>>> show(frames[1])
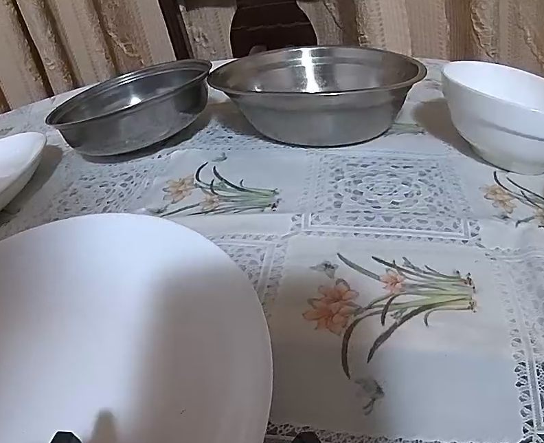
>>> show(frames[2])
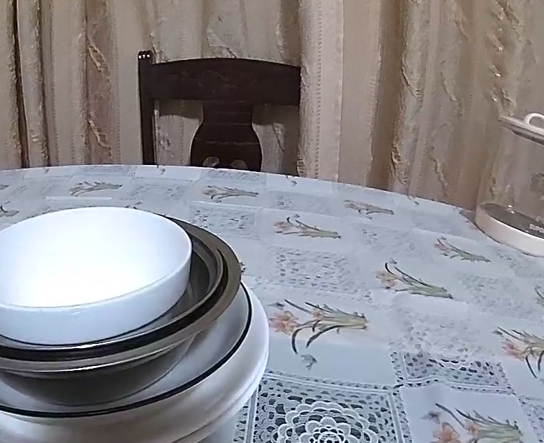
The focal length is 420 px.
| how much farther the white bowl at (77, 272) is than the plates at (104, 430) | 85mm |
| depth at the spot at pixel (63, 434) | 133mm |
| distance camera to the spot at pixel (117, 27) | 873mm |
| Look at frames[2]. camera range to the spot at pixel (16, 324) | 140mm |
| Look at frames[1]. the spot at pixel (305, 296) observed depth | 181mm |
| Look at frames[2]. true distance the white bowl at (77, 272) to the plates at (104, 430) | 110mm |
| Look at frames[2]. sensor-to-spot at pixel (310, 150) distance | 843mm |
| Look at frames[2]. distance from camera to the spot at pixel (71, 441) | 133mm |
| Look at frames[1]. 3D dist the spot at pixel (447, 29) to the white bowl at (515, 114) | 461mm |
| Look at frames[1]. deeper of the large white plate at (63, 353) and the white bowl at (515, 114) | the white bowl |
